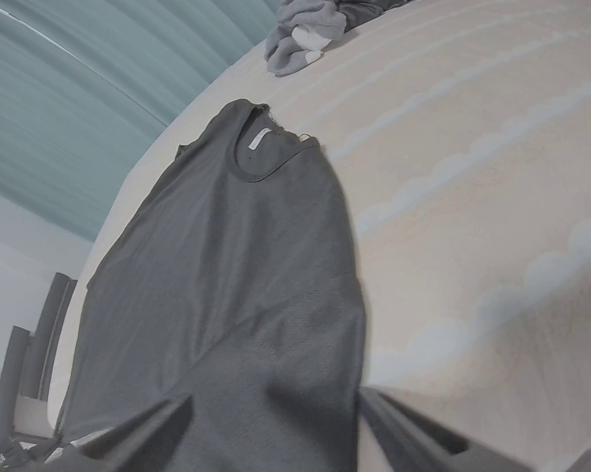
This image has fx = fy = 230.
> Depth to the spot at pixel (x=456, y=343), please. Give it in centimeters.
Around 7.9 centimeters.
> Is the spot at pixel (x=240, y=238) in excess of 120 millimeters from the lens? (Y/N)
Y
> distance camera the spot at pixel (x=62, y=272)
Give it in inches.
That's 65.2 inches.
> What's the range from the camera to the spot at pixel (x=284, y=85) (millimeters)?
Roughly 343 millimeters.
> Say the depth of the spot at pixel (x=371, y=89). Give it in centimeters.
21.0 centimeters or so.
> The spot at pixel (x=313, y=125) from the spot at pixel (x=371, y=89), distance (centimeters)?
It's about 6.9 centimeters.
